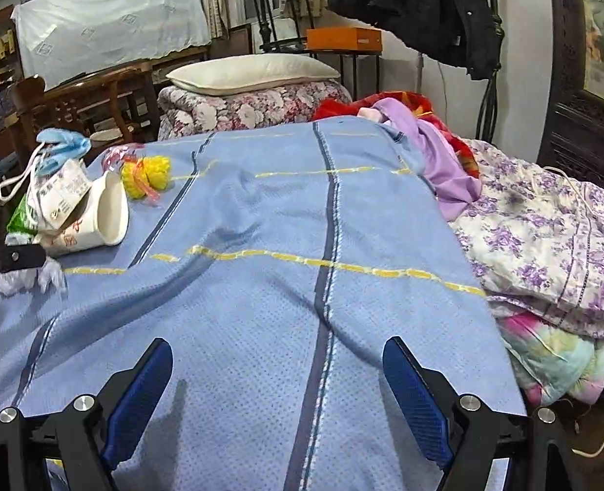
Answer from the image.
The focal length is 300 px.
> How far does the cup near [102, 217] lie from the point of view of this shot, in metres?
0.201m
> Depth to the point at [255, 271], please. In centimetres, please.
17.9cm
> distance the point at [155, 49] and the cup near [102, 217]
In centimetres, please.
321.6cm
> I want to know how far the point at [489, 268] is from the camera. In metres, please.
0.400m
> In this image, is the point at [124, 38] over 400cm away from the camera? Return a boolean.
False
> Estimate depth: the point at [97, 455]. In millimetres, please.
45mm
